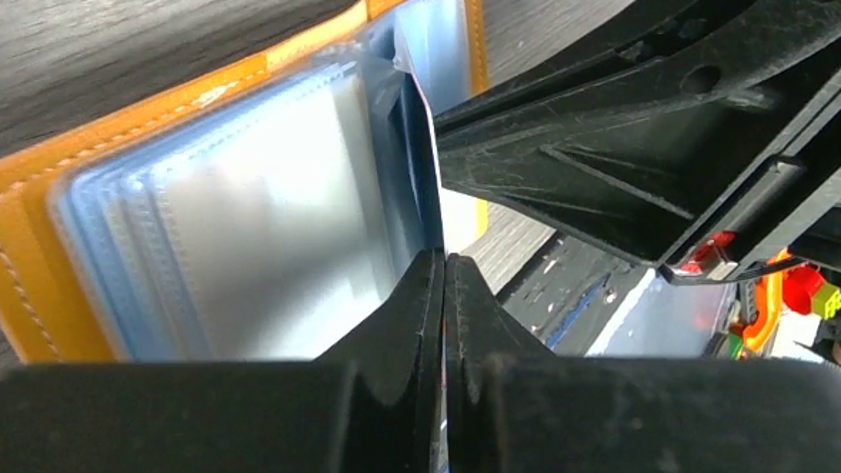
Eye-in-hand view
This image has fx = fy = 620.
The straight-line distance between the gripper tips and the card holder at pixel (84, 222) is 3in.
